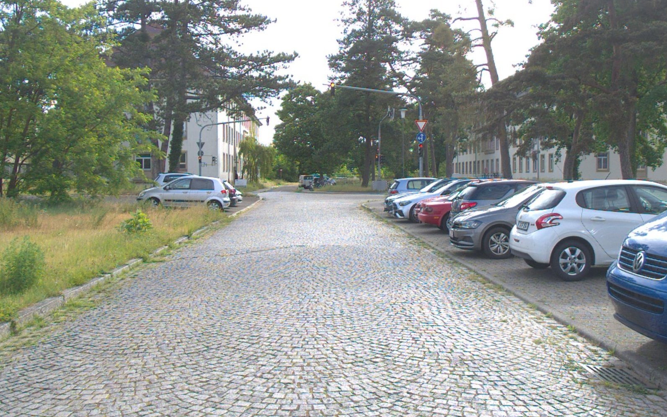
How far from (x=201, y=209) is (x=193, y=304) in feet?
55.7

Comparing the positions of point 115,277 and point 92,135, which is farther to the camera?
point 92,135

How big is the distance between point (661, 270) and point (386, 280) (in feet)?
16.4

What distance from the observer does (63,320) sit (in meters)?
7.88

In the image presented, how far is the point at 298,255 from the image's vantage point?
13.0 m

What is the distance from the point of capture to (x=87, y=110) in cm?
2554

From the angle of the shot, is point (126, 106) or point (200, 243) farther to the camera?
point (126, 106)

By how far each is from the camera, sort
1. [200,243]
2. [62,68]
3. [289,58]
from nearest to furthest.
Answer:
[200,243], [62,68], [289,58]

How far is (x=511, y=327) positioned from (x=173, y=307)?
3891mm

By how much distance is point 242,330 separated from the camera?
678cm

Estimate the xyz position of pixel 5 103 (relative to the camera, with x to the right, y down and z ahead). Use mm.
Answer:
(-11449, -3494, 23548)

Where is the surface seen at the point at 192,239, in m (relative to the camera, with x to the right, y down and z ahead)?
(-3.61, 0.76, 17.29)

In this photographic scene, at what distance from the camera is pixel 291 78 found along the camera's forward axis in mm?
47000

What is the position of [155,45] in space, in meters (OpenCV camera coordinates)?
(-13.76, -12.00, 51.88)

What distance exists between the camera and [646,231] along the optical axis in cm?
625

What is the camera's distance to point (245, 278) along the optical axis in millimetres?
10225

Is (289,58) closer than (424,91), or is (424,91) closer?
(289,58)

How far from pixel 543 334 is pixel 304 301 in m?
2.84

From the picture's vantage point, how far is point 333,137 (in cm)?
7181

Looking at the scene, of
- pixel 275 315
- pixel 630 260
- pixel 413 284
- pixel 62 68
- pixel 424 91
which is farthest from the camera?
pixel 424 91

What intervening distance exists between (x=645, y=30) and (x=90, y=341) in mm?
26779

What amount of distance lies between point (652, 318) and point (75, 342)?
5.23 m

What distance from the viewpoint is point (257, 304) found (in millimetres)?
8222
